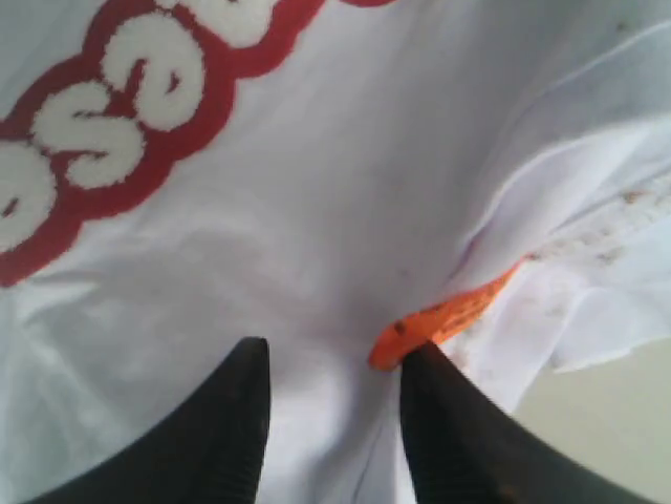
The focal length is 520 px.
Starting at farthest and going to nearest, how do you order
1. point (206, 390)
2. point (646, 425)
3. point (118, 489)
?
point (646, 425) → point (206, 390) → point (118, 489)

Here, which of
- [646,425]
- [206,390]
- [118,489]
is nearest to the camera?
[118,489]

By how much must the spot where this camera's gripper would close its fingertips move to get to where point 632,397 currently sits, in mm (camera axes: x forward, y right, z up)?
(19, 78, -11)

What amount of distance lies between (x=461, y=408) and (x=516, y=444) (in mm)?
11

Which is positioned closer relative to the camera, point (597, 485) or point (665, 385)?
point (597, 485)

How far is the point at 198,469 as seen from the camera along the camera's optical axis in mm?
67

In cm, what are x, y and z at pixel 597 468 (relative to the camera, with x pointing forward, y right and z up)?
(13.9, 7.0, -6.3)

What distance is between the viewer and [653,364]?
13.9cm

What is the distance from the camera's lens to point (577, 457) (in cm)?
14.0

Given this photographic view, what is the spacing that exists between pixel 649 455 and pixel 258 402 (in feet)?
0.350

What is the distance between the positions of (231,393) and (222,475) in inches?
0.65

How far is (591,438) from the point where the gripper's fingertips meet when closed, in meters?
0.074

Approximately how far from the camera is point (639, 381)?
140mm

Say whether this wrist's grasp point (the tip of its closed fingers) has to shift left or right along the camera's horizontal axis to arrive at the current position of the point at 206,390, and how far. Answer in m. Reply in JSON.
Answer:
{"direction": "left", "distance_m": 0.024}

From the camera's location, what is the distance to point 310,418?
148mm

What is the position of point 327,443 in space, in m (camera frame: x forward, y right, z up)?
(0.148, -0.002, -0.061)

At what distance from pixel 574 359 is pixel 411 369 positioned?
0.206 ft

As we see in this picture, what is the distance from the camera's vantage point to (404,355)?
0.372 feet

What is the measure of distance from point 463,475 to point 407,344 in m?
0.041

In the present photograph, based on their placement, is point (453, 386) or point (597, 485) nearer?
point (597, 485)

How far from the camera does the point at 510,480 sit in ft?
0.215

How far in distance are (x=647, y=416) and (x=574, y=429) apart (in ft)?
0.062

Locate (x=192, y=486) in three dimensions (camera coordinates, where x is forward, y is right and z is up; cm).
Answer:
(6.3, -1.7, -3.1)

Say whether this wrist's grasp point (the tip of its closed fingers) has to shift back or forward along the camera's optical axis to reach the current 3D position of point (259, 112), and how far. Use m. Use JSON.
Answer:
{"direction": "forward", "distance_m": 0.051}

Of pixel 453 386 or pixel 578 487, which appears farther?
pixel 453 386

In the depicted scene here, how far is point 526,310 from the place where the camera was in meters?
0.142

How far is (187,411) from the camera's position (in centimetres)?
8.4
